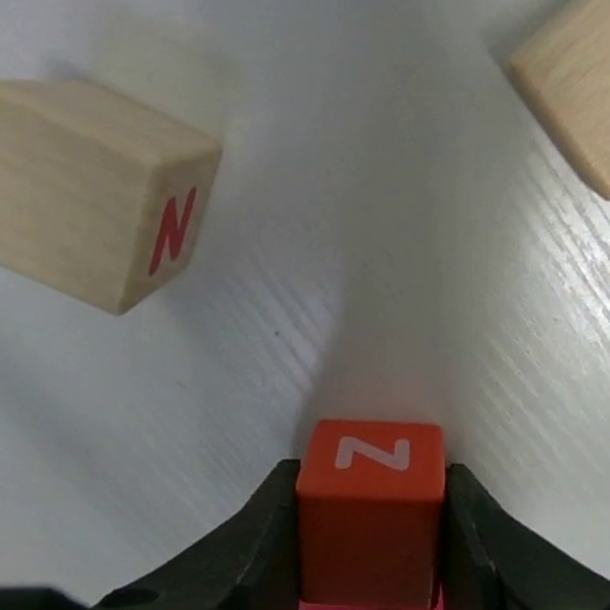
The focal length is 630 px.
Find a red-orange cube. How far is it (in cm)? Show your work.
Pixel: (370, 482)
Edges: (366, 606), (373, 422)
Apparent span = √((373 - 366)² + (606 - 422)²) = 184 px
True span ≈ 3.9 cm
Depth = focal length · true span / apparent span = 630 · 3.9 / 184 = 13.4 cm
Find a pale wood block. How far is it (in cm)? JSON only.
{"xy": [92, 182], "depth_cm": 9.9}
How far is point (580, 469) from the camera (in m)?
0.147
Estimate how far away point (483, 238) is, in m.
0.127
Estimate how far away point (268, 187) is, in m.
0.127
